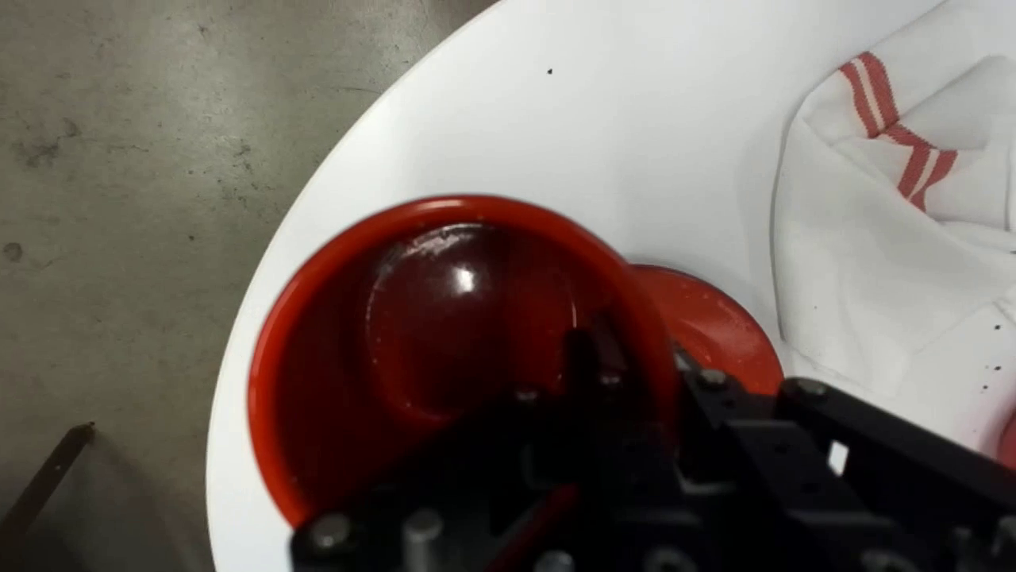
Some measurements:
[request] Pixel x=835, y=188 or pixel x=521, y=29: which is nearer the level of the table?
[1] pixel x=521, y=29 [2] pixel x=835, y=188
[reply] [1]
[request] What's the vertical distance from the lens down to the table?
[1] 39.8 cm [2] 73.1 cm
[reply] [1]
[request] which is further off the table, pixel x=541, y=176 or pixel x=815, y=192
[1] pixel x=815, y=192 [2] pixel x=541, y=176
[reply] [1]
